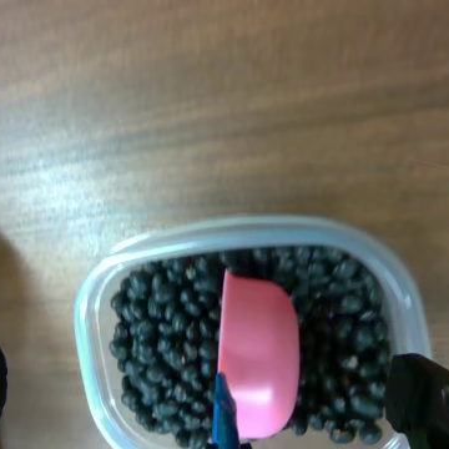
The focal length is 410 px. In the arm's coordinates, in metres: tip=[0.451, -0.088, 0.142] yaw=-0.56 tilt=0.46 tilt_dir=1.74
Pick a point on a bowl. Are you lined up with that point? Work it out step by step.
Bowl: pixel (255, 231)
Spot straight below the gripper: (266, 287)
Gap right in the picture ≈ -0.004 m
Gap up in the picture ≈ 0.025 m
Picture right, in the arm's axes = (cos(yaw), sin(yaw)) = (cos(-0.56), sin(-0.56)) = (0.847, -0.531)
Picture up, in the arm's axes = (-sin(yaw), cos(yaw)) = (0.531, 0.847)
Move = gap right · picture right + gap up · picture up = -0.004 · (0.847, -0.531) + 0.025 · (0.531, 0.847) = (0.010, 0.023) m
New position = tip + move = (0.451, -0.088) + (0.010, 0.023) = (0.461, -0.065) m
Length of the move = √(0.010² + 0.023²) = 0.025 m
Lined up (within 0.02 m)? 0.025 ≥ 0.02, so no
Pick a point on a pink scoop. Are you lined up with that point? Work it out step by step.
Pink scoop: pixel (258, 338)
Spot straight below the gripper: (266, 287)
Gap right in the picture ≈ 0.001 m
Gap up in the picture ≈ -0.016 m
Picture right, in the arm's axes = (cos(yaw), sin(yaw)) = (cos(-0.56), sin(-0.56)) = (0.847, -0.531)
Picture up, in the arm's axes = (-sin(yaw), cos(yaw)) = (0.531, 0.847)
Move = gap right · picture right + gap up · picture up = 0.001 · (0.847, -0.531) + (-0.016) · (0.531, 0.847) = (-0.008, -0.014) m
New position = tip + move = (0.451, -0.088) + (-0.008, -0.014) = (0.443, -0.102) m
Length of the move = √((-0.008)² + (-0.014)²) = 0.016 m
Lined up (within 0.02 m)? 0.016 < 0.02, so yes
